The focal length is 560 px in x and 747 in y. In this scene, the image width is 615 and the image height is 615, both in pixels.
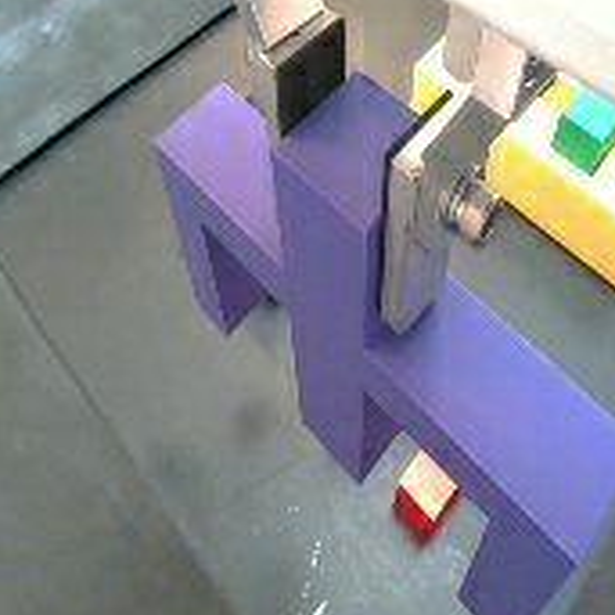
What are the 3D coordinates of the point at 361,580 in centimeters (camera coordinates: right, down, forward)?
(3.6, 13.8, 36.9)

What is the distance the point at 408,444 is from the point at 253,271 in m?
0.270

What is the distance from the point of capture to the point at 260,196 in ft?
0.553

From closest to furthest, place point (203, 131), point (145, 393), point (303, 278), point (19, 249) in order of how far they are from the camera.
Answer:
point (303, 278) → point (203, 131) → point (145, 393) → point (19, 249)

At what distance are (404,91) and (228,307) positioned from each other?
1.395 ft

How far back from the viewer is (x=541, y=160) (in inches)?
18.19

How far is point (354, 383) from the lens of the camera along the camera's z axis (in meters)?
0.156

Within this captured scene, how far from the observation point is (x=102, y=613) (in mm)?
305

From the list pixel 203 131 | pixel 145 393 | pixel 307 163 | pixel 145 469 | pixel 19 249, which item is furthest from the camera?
pixel 19 249

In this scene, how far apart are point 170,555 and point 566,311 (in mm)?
342

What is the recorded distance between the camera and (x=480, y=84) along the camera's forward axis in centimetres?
10.2

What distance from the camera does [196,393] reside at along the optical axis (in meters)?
0.439

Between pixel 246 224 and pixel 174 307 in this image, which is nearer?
pixel 246 224

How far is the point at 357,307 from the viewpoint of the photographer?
0.134 metres

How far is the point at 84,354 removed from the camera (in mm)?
459

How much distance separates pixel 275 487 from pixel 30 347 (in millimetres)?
208

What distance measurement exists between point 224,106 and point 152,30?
48.1 centimetres

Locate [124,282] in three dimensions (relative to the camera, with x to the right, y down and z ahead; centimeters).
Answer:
(-15.8, -1.6, 49.1)

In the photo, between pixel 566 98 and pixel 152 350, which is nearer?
pixel 152 350

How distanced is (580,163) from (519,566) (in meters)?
0.383

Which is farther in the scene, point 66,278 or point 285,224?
point 66,278

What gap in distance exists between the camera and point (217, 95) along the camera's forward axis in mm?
190

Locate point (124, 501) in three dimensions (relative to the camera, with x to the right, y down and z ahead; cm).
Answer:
(-12.3, 9.8, 37.3)
